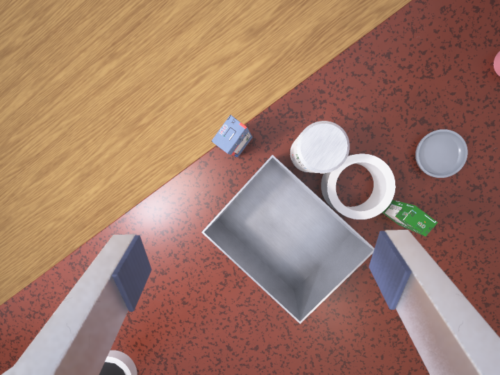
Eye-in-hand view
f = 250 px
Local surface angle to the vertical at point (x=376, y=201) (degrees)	1
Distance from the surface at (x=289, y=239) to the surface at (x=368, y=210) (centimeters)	14.0
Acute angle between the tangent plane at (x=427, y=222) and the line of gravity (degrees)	90
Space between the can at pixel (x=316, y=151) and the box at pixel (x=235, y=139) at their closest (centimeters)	6.9
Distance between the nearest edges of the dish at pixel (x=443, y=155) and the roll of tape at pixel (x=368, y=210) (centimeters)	5.8
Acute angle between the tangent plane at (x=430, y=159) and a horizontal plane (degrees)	0
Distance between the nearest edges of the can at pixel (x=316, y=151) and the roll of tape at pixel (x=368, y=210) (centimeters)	0.7
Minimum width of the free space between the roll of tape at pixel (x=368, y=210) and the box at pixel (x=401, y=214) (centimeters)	1.5
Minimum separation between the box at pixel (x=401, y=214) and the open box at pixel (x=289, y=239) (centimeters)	5.8
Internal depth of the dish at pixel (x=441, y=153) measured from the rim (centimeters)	0.9
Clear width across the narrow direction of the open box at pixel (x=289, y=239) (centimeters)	14.6
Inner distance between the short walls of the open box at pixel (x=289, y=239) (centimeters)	18.9
